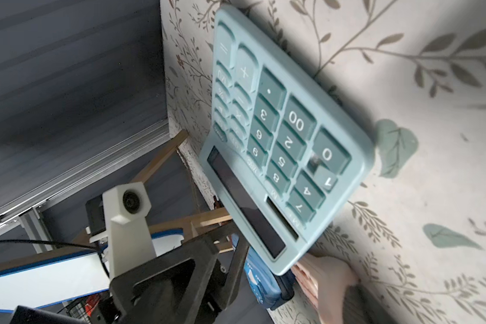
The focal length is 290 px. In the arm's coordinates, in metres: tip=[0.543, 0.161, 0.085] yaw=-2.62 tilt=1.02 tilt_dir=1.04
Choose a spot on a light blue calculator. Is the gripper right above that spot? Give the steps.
Light blue calculator: at (286, 158)
Spot straight below the gripper: (404, 180)
Gap right in the image ≈ -0.054 m
Gap up in the image ≈ -0.035 m (measured in the arm's xy plane; from this camera angle, the point appears above the landing spot)
Image right, in the arm's axes = (cos(yaw), sin(yaw)) = (cos(-2.62), sin(-2.62)) = (-0.867, -0.498)
Image up, in the arm's axes = (-sin(yaw), cos(yaw)) = (0.498, -0.867)
Move = gap right · image right + gap up · image up = -0.054 · (-0.867, -0.498) + (-0.035) · (0.498, -0.867) = (0.029, 0.057) m
Goal = tip + move = (0.543, 0.161) + (0.029, 0.057) = (0.572, 0.218) m
Distance to move = √(0.029² + 0.057²) = 0.064 m
Lined up (within 0.02 m)? 0.064 ≥ 0.02, so no
